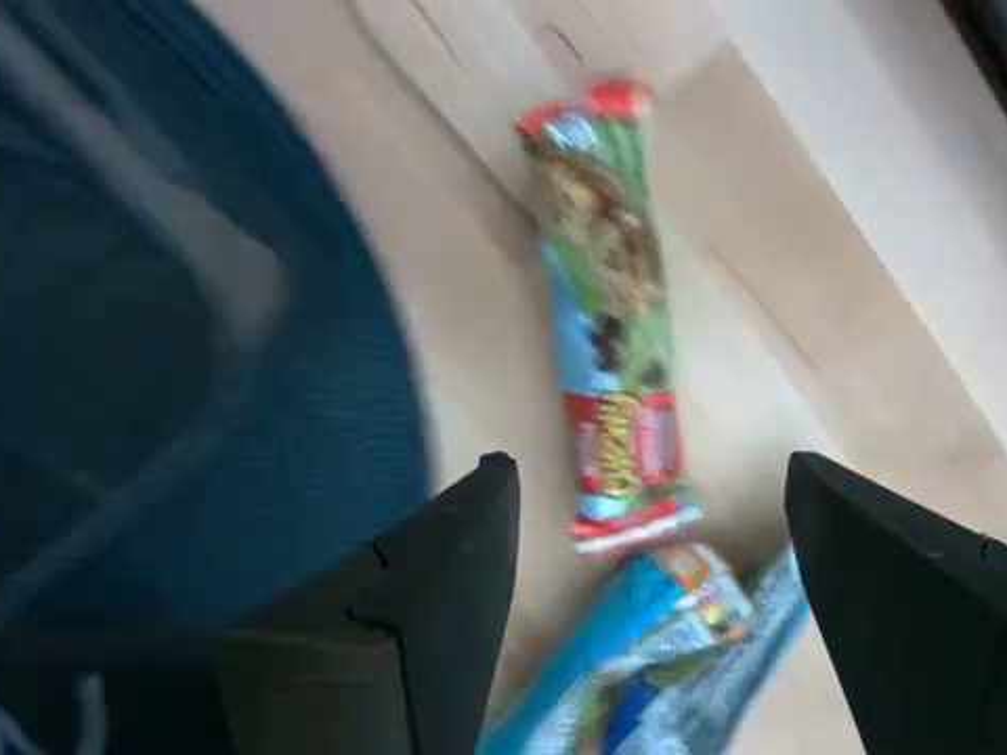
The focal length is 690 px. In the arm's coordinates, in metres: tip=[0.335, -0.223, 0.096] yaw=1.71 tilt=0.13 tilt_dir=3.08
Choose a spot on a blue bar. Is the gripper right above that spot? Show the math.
Blue bar: at (651, 642)
Spot straight below the gripper: (634, 369)
Error right in the image ≈ 0.006 m
Error up in the image ≈ -0.086 m
Image right, in the arm's axes = (cos(yaw), sin(yaw)) = (cos(1.71), sin(1.71)) = (-0.139, 0.990)
Image up, in the arm's axes = (-sin(yaw), cos(yaw)) = (-0.990, -0.139)
Move = error right × image right + error up × image up = 0.006 × (-0.139, 0.990) + (-0.086) × (-0.990, -0.139) = (0.084, 0.018) m
Target = tip + move = (0.335, -0.223) + (0.084, 0.018) = (0.419, -0.205) m
Distance to move = √(0.084² + 0.018²) = 0.086 m
Lined up (within 0.02 m)? 0.086 ≥ 0.02, so no
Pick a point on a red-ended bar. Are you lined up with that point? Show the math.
Red-ended bar: at (613, 395)
Spot straight below the gripper: (634, 369)
Error right in the image ≈ -0.005 m
Error up in the image ≈ -0.008 m
Image right, in the arm's axes = (cos(yaw), sin(yaw)) = (cos(1.71), sin(1.71)) = (-0.139, 0.990)
Image up, in the arm's axes = (-sin(yaw), cos(yaw)) = (-0.990, -0.139)
Move = error right × image right + error up × image up = -0.005 × (-0.139, 0.990) + (-0.008) × (-0.990, -0.139) = (0.009, -0.004) m
Target = tip + move = (0.335, -0.223) + (0.009, -0.004) = (0.344, -0.227) m
Distance to move = √(0.009² + (-0.004)²) = 0.010 m
Lined up (within 0.02 m)? 0.010 < 0.02, so yes
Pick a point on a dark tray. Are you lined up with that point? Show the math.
Dark tray: at (168, 334)
Spot straight below the gripper: (634, 369)
Error right in the image ≈ -0.136 m
Error up in the image ≈ 0.008 m
Image right, in the arm's axes = (cos(yaw), sin(yaw)) = (cos(1.71), sin(1.71)) = (-0.139, 0.990)
Image up, in the arm's axes = (-sin(yaw), cos(yaw)) = (-0.990, -0.139)
Move = error right × image right + error up × image up = -0.136 × (-0.139, 0.990) + 0.008 × (-0.990, -0.139) = (0.011, -0.136) m
Target = tip + move = (0.335, -0.223) + (0.011, -0.136) = (0.346, -0.359) m
Distance to move = √(0.011² + (-0.136)²) = 0.136 m
Lined up (within 0.02 m)? 0.136 ≥ 0.02, so no
